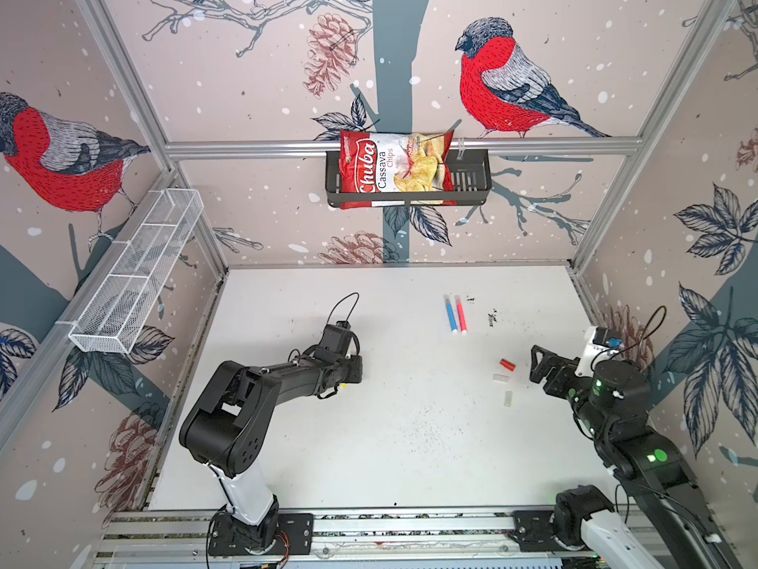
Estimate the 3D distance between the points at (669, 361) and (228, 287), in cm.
123.5
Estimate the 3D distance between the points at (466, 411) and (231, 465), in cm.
60.9
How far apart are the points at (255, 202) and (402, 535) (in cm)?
93.2
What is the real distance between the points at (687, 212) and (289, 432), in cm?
102.2
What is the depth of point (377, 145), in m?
0.871
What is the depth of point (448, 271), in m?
1.262
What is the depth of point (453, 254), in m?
1.255
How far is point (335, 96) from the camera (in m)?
0.885
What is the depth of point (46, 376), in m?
0.582
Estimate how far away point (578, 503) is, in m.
0.657
